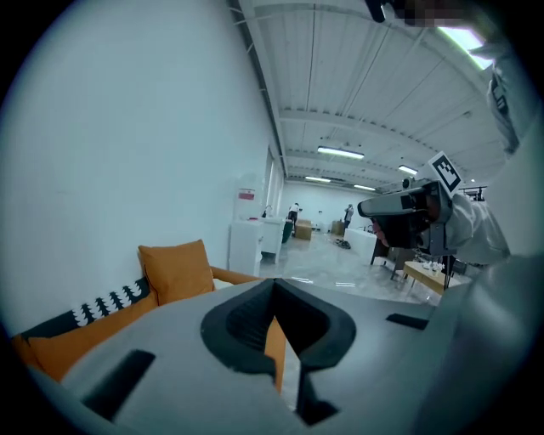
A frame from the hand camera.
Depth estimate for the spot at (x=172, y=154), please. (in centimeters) 49.5
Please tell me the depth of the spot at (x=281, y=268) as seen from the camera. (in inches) 83.1
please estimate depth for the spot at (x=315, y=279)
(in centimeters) 180.7
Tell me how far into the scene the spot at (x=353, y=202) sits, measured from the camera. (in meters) 4.267
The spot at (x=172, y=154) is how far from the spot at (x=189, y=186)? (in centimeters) 20.7
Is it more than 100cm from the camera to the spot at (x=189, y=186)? no
